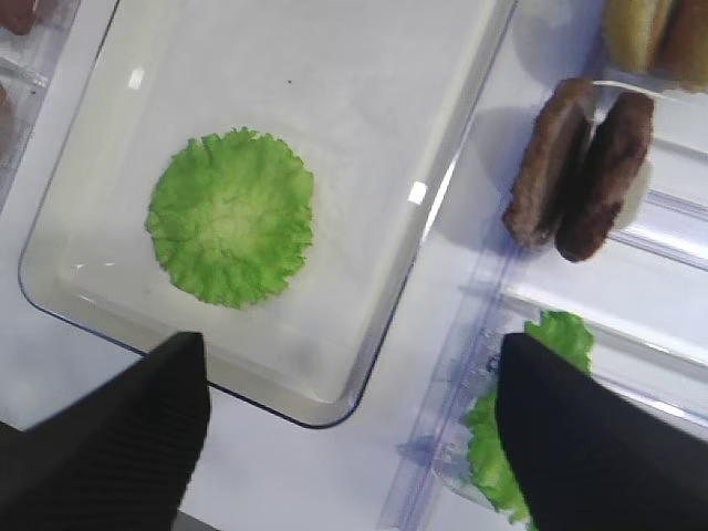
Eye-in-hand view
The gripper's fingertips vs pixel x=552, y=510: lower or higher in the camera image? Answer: higher
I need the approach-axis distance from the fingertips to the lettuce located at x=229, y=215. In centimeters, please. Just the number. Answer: 23.0
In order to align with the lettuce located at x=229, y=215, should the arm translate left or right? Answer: left
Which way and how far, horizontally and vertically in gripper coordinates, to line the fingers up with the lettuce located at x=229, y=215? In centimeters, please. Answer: 8.1 left and 4.1 down
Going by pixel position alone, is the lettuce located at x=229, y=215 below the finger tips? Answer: no
